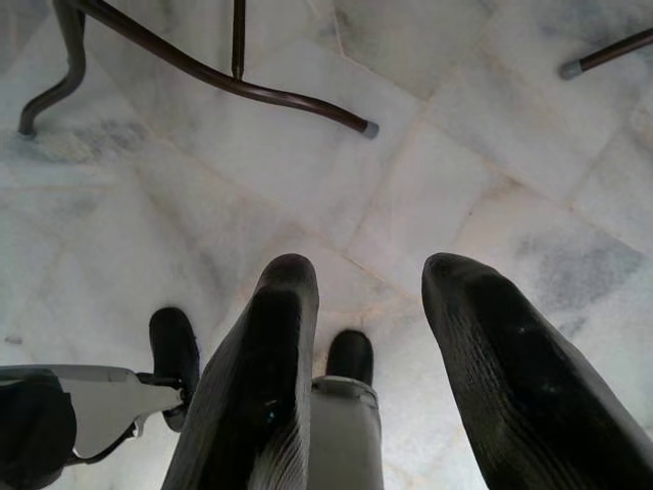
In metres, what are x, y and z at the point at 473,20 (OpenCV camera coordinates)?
(0.248, -0.376, 0.701)

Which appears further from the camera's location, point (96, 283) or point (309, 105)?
point (96, 283)

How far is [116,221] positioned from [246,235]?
23.3cm

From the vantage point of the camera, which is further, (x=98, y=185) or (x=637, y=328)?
(x=98, y=185)

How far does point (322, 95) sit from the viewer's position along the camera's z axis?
70.6 centimetres

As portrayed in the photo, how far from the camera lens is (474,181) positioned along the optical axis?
0.66m

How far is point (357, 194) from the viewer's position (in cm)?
67.8

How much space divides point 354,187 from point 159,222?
33.8cm

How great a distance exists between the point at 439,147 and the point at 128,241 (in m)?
0.55

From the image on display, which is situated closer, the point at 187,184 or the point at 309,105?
the point at 309,105

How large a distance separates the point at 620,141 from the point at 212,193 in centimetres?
66.7

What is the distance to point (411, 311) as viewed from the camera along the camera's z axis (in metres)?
0.64

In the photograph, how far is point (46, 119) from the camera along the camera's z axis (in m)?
0.76

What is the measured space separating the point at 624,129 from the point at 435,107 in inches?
11.77

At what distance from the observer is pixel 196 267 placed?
689mm

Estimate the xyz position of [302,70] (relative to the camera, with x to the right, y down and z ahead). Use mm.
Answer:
(-44, -296, 715)

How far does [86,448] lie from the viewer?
0.38 meters

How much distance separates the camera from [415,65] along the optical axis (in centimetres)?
69.7

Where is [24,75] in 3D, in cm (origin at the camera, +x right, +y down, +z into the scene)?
(-57.6, -31.7, 78.1)

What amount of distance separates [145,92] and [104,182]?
0.18 m

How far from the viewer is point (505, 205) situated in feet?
2.15
